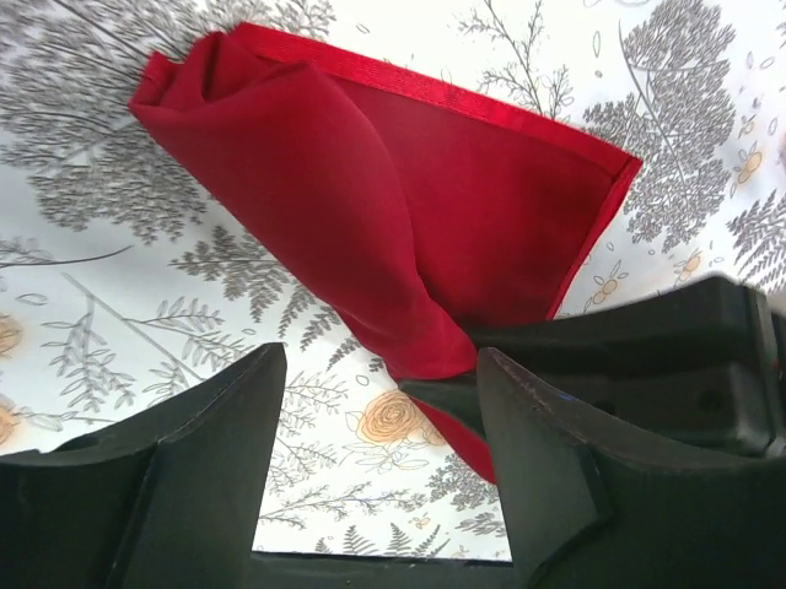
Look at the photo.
- depth of the bright red soft cloth napkin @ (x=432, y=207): 0.19 m
- sideways move to the bright red soft cloth napkin: right 0.02 m
